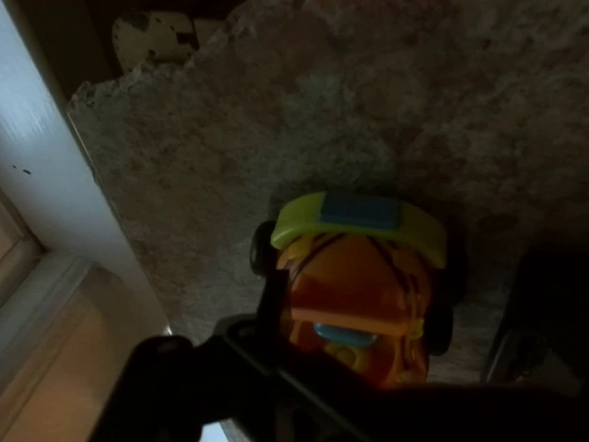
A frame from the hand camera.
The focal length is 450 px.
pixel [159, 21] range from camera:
19 centimeters
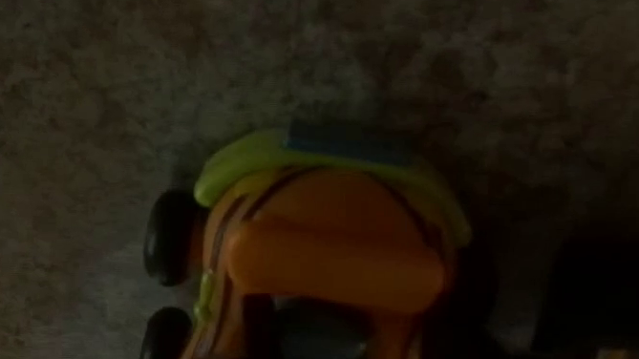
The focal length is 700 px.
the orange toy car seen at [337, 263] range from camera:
15 centimeters
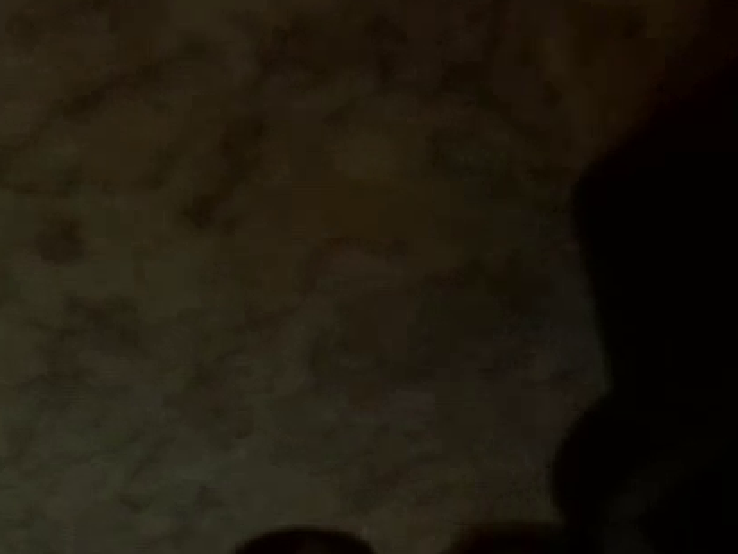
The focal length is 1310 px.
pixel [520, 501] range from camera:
18 centimeters
